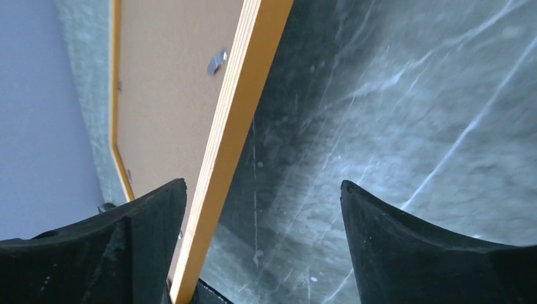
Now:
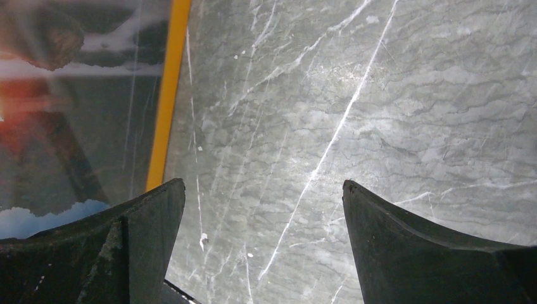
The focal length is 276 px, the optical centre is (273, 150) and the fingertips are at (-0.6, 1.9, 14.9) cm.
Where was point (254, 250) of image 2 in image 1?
[319, 275]
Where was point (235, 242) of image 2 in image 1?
[296, 263]
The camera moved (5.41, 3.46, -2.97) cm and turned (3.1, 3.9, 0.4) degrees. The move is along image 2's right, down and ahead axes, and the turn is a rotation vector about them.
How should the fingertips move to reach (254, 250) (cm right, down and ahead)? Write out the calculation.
In image 1: (319, 275)
Lens distortion: small
With the camera's turn undone = (319, 275) rotated by (-3.1, -3.9, -0.4) degrees = (302, 292)
Parallax in x = 302 - 254 = 48 px
Pixels from centre = 302 - 273 = 29 px
Depth = (focal length · move right - pixels from centre · move ahead) / parallax = (276 · 5.41 - 29 · (-2.97)) / 48 = (1493.16 - (-86.13)) / 48 = 1579.29 / 48 = 32.9 cm
Right of the camera = (x - centre x) · depth / focal length = (254 - 273) · 32.9 / 276 = -2.3 cm
Down from the camera = (y - centre y) · depth / focal length = (250 - 150) · 32.9 / 276 = 11.9 cm
From the fingertips = (right, down, depth) - fingertips = (-2.3, 11.9, 32.9) - (-0.6, 1.9, 14.9) = (-1.7, 10.0, 18.0) cm
Between the fingers? no
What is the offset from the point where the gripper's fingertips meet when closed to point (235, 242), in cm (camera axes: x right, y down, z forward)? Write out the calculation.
In image 1: (296, 263)
Lens distortion: small
With the camera's turn undone = (296, 263) rotated by (-3.1, -3.9, -0.4) degrees = (278, 280)
Parallax in x = 278 - 235 = 43 px
Pixels from centre = 278 - 273 = 5 px
Depth = (focal length · move right - pixels from centre · move ahead) / parallax = (276 · 5.41 - 5 · (-2.97)) / 43 = (1493.16 - (-14.85)) / 43 = 1508.01 / 43 = 35.1 cm
Right of the camera = (x - centre x) · depth / focal length = (235 - 273) · 35.1 / 276 = -4.8 cm
Down from the camera = (y - centre y) · depth / focal length = (242 - 150) · 35.1 / 276 = 11.7 cm
From the fingertips = (right, down, depth) - fingertips = (-4.8, 11.7, 35.1) - (-0.6, 1.9, 14.9) = (-4.2, 9.8, 20.2) cm
Between the fingers? no
